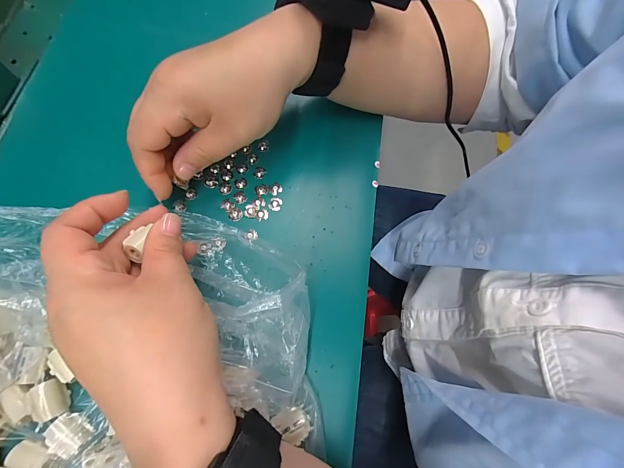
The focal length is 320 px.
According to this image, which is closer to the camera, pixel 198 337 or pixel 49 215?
pixel 198 337

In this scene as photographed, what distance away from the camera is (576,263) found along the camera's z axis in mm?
159

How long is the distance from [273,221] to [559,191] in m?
0.175

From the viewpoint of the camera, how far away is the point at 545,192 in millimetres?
174

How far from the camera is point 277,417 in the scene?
190mm

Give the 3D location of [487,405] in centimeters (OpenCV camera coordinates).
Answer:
(9.7, 9.4, 17.6)

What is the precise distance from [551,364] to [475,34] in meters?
0.235

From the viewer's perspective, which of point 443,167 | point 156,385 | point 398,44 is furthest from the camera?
point 443,167

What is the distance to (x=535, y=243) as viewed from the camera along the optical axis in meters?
0.175

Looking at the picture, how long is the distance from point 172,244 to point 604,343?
8.48 inches

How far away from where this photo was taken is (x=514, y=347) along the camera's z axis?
6.97 inches

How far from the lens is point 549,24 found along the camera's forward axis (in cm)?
21.5

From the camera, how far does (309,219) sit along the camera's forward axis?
9.66 inches

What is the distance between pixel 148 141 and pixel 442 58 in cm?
20.8

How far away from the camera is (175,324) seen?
0.140m

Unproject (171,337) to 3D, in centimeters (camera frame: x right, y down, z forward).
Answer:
(-6.0, 4.4, 13.6)

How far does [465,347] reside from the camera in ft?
0.807

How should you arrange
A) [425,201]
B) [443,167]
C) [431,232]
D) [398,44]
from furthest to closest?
1. [443,167]
2. [425,201]
3. [431,232]
4. [398,44]

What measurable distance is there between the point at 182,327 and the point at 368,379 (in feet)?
1.159

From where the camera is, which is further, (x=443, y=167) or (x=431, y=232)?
(x=443, y=167)

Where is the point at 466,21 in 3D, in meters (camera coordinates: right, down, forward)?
(0.118, -0.163, 0.246)

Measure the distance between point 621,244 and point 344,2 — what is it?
184mm

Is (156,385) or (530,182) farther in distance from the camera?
(530,182)
